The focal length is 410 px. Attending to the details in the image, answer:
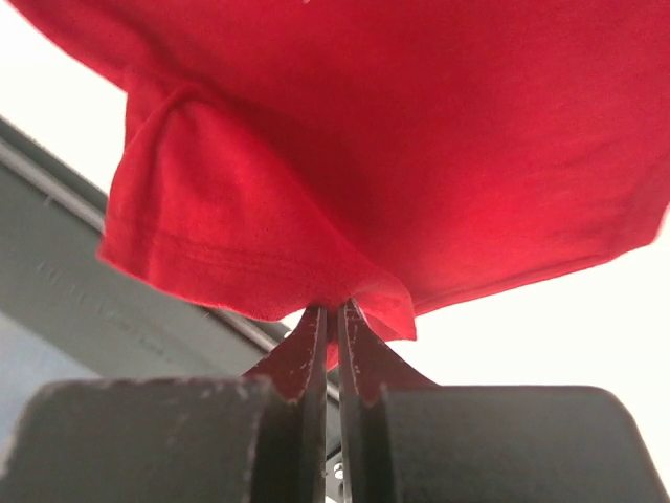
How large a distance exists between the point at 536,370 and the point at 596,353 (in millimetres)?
47

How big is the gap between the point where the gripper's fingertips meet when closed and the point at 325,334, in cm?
4.5

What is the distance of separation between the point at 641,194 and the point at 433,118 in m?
0.139

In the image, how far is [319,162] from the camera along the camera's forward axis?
25.0 centimetres

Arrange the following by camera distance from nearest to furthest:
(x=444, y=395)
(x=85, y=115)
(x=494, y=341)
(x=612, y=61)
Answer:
(x=444, y=395) < (x=612, y=61) < (x=85, y=115) < (x=494, y=341)

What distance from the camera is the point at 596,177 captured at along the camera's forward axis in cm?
24.8

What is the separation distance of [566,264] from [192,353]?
0.975 feet

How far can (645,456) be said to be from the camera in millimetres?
31

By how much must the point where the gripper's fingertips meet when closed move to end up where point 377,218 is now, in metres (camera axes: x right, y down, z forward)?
(0.028, -0.042, 0.117)

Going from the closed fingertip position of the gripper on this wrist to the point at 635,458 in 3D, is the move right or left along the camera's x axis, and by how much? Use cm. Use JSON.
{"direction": "right", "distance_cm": 2.4}

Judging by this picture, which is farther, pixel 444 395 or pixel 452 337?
pixel 452 337

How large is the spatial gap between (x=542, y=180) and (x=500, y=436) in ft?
0.837

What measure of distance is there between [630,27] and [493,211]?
113mm

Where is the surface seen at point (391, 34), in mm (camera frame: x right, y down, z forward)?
(28, -115, 211)

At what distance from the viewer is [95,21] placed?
22.2cm

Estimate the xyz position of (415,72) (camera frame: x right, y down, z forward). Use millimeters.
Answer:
(42, -99, 221)

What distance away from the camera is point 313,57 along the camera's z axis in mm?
219

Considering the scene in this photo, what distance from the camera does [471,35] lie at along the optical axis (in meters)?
0.209

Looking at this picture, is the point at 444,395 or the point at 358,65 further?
the point at 358,65

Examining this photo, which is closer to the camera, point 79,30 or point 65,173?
point 79,30

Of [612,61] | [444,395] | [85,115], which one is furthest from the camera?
[85,115]

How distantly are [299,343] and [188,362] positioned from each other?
11.06 inches

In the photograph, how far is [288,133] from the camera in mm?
241

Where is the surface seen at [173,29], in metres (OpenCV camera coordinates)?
(-0.089, -0.122, 0.218)

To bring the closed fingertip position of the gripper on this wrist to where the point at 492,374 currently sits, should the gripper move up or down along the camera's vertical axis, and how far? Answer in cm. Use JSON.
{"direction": "down", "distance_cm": 8.3}

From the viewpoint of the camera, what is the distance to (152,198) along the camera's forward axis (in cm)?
21.0

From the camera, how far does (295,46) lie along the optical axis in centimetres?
21.7
